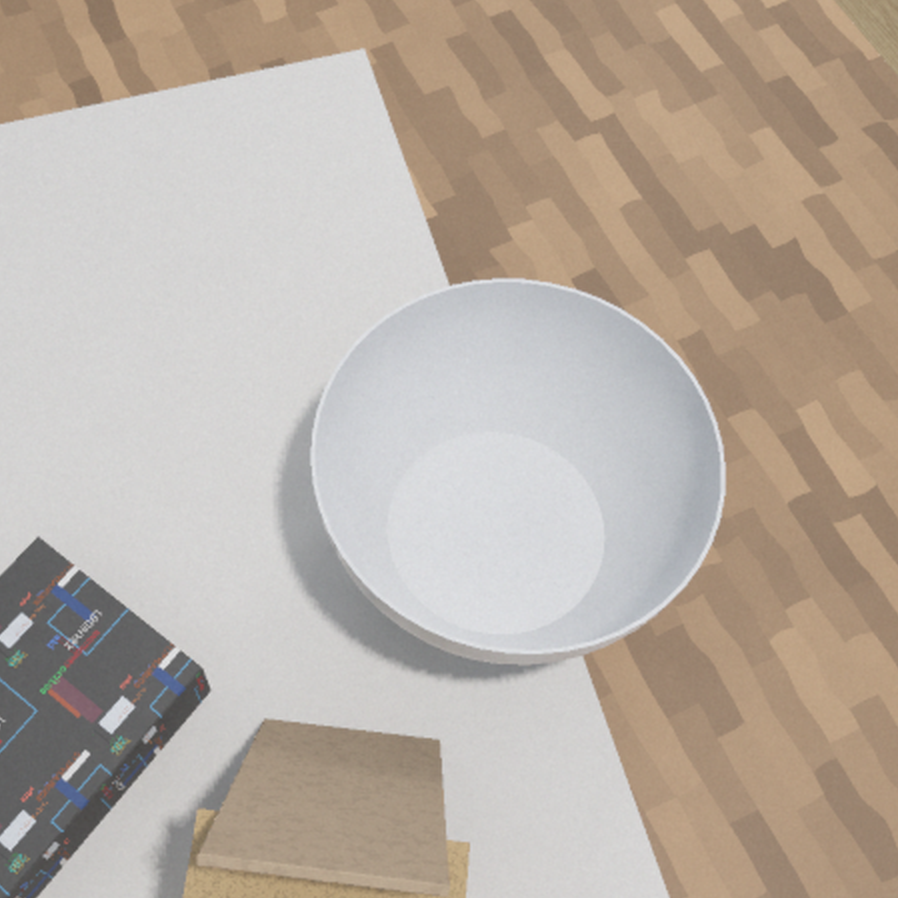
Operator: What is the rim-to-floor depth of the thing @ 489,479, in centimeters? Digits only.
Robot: 8.8
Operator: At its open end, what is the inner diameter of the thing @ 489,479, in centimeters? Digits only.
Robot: 17.3
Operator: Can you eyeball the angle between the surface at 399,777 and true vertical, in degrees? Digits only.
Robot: 28
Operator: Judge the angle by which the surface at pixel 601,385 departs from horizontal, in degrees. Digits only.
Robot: 68
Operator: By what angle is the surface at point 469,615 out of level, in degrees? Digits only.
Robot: 1
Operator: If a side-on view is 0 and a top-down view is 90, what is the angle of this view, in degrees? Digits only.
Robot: 64
